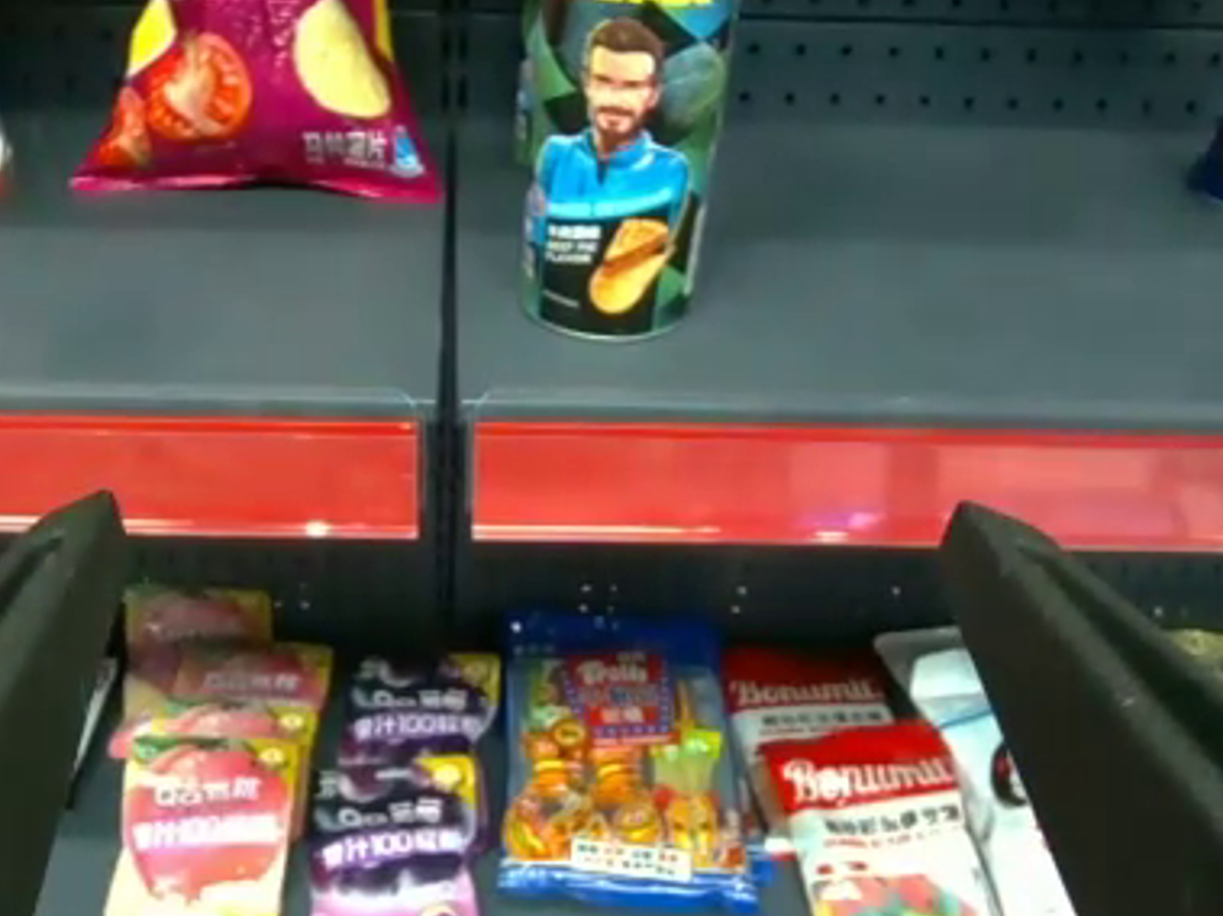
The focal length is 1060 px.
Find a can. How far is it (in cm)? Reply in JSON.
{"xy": [630, 46], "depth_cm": 32.8}
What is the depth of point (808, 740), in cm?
72.2
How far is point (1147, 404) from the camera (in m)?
0.361
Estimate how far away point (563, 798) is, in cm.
68.3
